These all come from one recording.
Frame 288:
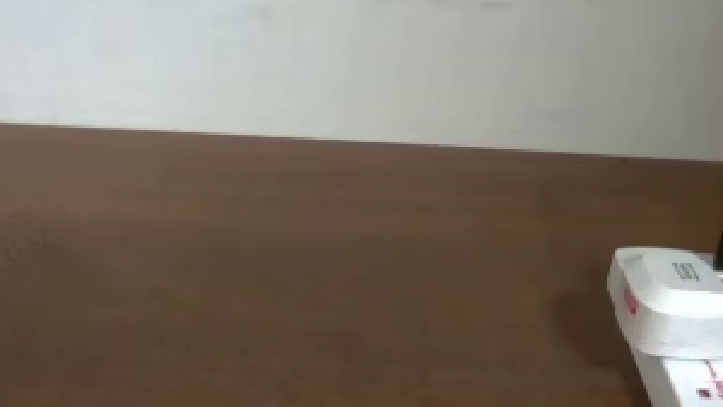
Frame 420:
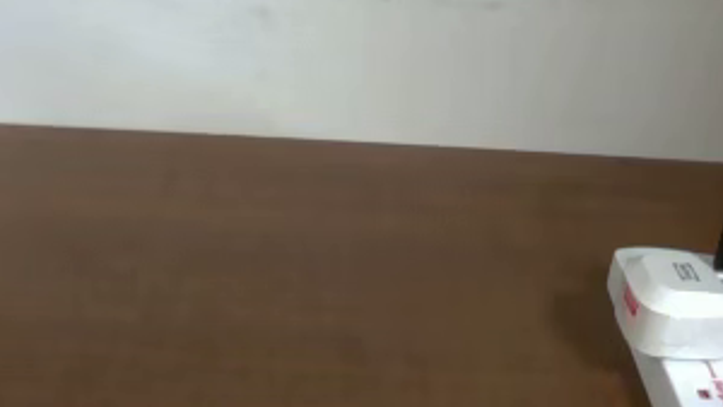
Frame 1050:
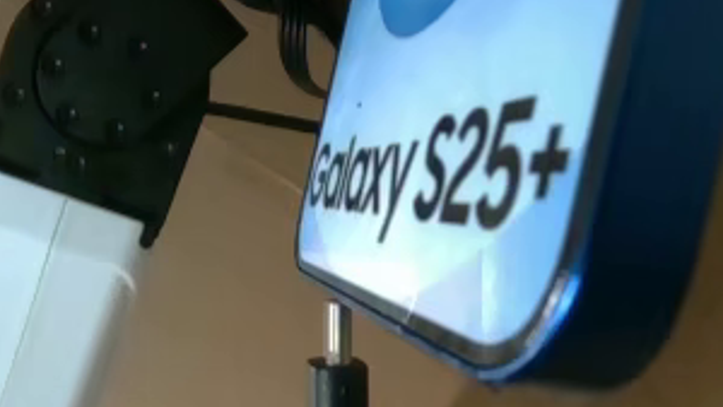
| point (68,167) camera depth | 0.23 m. |
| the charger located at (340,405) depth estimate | 0.10 m. |
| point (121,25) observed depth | 0.22 m. |
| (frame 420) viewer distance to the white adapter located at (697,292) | 0.35 m. |
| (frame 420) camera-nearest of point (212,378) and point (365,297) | Point (212,378). |
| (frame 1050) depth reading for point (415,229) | 0.06 m. |
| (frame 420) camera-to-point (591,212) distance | 0.54 m. |
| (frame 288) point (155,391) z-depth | 0.36 m. |
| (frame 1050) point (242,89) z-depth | 0.80 m. |
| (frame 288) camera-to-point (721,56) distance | 0.59 m. |
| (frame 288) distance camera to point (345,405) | 0.35 m. |
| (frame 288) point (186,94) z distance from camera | 0.62 m. |
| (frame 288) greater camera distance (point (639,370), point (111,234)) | Point (111,234). |
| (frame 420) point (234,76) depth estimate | 0.61 m. |
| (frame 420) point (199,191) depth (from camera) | 0.54 m. |
